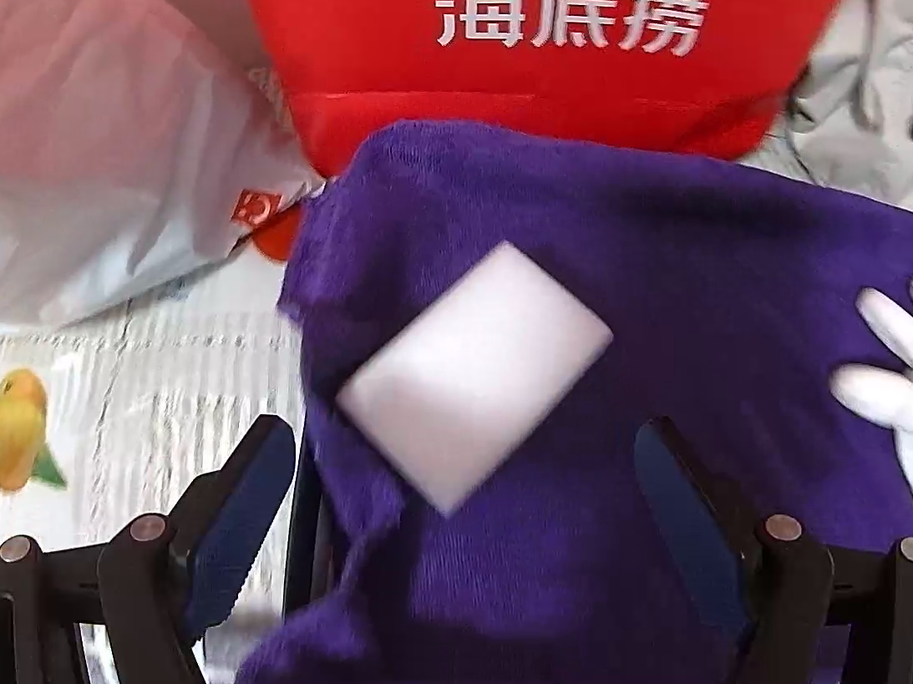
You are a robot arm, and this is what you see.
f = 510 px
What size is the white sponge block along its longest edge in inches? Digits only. 3.1
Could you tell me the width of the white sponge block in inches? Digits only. 2.0
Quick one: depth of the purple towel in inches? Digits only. 5.8
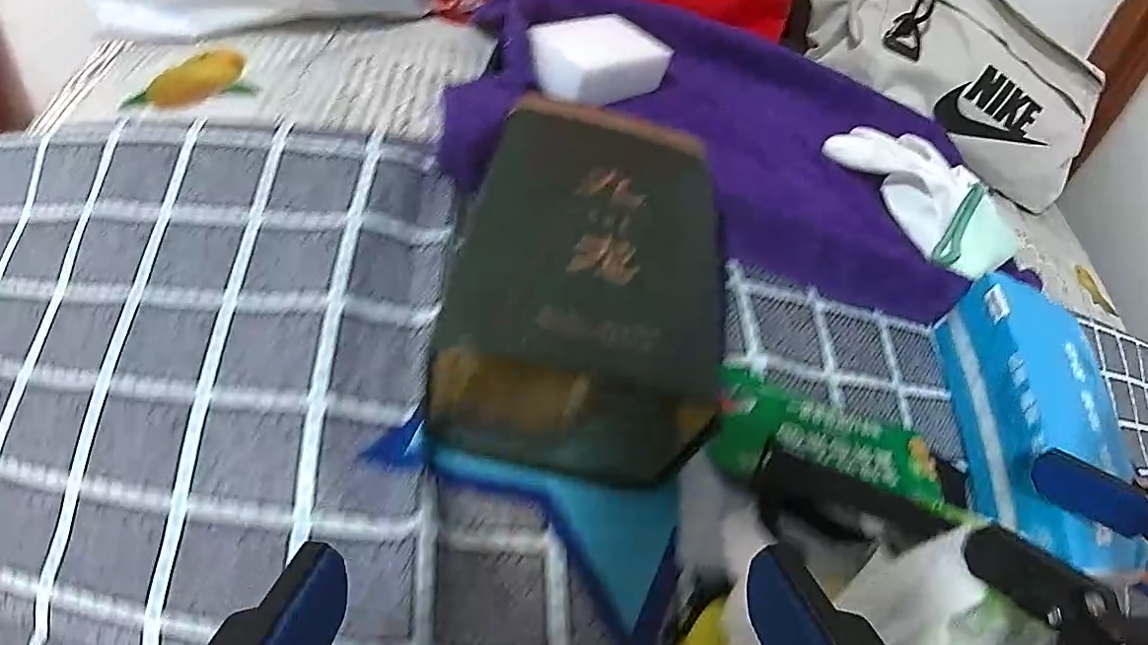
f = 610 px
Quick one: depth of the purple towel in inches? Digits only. 14.0
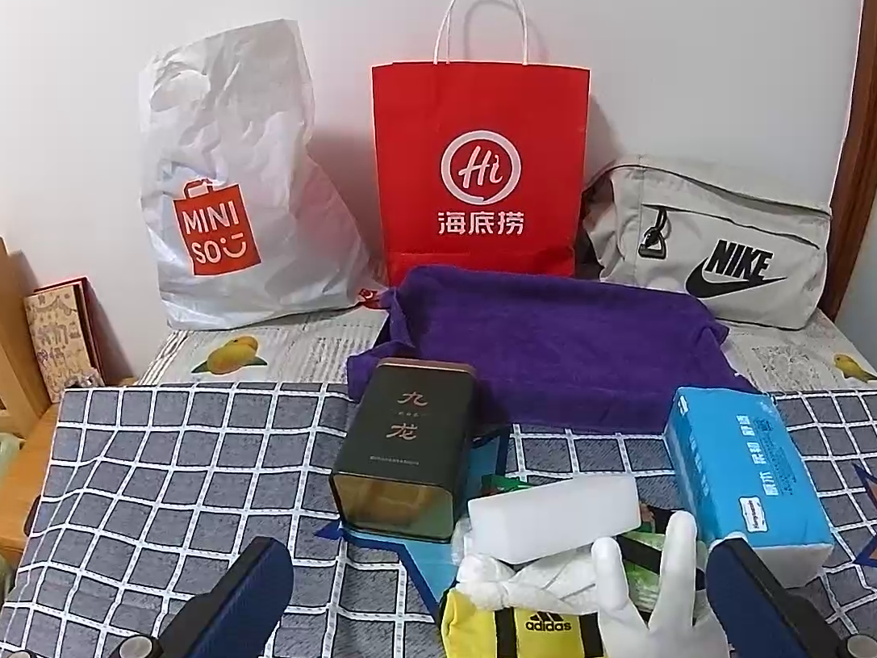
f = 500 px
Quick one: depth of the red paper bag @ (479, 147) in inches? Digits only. 18.8
